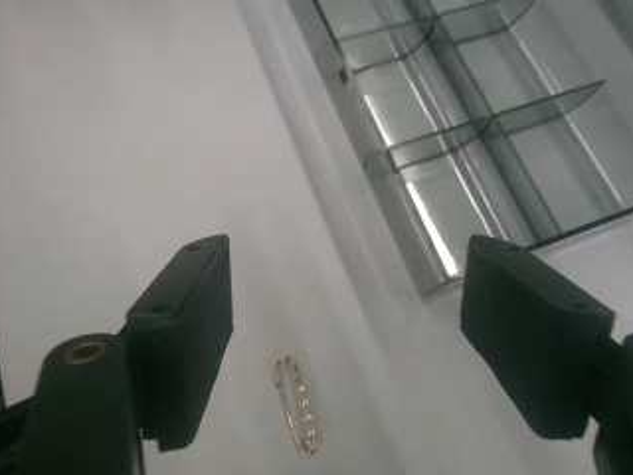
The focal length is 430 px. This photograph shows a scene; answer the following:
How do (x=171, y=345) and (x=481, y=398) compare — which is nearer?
(x=171, y=345)

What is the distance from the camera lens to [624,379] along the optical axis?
6.2 cm

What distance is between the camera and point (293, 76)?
22.0 cm

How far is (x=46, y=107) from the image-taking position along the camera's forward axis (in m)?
0.20

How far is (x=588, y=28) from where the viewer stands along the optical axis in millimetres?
242

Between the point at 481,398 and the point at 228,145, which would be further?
the point at 228,145

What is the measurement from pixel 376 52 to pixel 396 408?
17.4cm

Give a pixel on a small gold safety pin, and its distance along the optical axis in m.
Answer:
(297,404), 0.171 m

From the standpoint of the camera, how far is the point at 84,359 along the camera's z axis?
6.2 cm

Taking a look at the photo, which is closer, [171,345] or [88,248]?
[171,345]

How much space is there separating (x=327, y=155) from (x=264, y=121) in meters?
0.04

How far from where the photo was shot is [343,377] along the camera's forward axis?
0.17 metres

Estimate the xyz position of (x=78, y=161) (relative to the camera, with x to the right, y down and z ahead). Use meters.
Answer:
(-0.111, -0.036, 0.196)

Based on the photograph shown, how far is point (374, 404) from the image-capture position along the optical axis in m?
0.17

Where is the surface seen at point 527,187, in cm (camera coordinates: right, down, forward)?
(10.1, -2.4, 20.9)

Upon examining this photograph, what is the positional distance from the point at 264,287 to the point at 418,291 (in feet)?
0.22

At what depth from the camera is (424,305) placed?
0.19m
